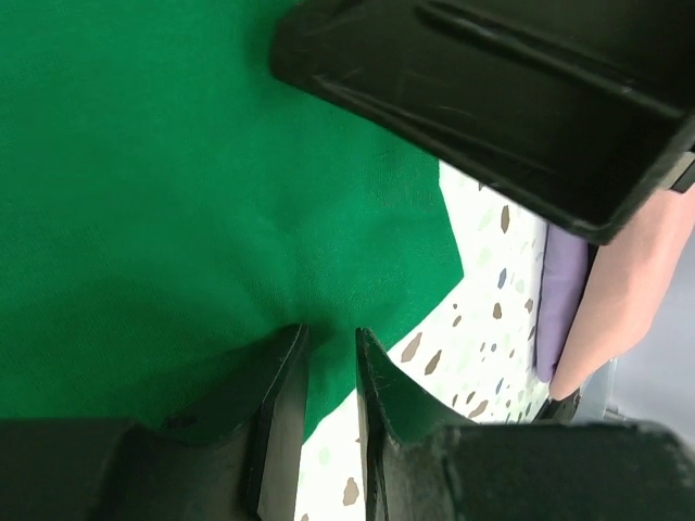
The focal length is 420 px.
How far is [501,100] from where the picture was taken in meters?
0.081

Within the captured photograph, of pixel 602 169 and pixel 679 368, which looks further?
pixel 679 368

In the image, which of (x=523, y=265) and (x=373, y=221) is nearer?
(x=373, y=221)

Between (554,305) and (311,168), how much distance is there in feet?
1.007

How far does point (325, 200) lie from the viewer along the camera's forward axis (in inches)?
5.32

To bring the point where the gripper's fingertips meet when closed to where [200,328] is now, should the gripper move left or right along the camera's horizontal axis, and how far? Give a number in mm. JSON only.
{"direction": "left", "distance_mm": 32}

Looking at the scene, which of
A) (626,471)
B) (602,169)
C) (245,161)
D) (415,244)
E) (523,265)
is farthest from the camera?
(523,265)

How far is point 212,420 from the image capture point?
0.231ft

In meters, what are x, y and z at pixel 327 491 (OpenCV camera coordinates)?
(-0.014, 0.115, 0.212)

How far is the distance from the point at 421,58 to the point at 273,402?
0.249 ft

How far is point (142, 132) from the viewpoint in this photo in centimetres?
9.1

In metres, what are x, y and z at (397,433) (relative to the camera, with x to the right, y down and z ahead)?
(0.006, 0.025, 0.062)

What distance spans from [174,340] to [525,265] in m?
0.289

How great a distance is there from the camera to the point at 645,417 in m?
0.709

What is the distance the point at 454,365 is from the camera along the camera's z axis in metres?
0.283

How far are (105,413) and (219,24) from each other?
94 millimetres

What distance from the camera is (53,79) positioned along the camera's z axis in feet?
0.263

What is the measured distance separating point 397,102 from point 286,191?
46mm

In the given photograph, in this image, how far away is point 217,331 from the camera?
11.4 centimetres

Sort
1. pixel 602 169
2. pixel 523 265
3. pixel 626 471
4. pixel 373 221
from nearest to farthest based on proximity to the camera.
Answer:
pixel 626 471 < pixel 602 169 < pixel 373 221 < pixel 523 265

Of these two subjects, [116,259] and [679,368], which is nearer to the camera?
[116,259]

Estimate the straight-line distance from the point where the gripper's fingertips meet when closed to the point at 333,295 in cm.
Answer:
1.3

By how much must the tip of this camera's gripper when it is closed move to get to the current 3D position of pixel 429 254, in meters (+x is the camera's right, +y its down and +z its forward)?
(0.041, -0.029, 0.040)

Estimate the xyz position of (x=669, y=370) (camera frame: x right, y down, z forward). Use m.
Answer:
(0.479, 0.162, 0.636)

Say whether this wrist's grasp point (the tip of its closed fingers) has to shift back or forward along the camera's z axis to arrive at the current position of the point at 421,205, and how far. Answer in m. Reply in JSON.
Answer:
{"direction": "forward", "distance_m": 0.026}

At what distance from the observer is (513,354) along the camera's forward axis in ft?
1.178
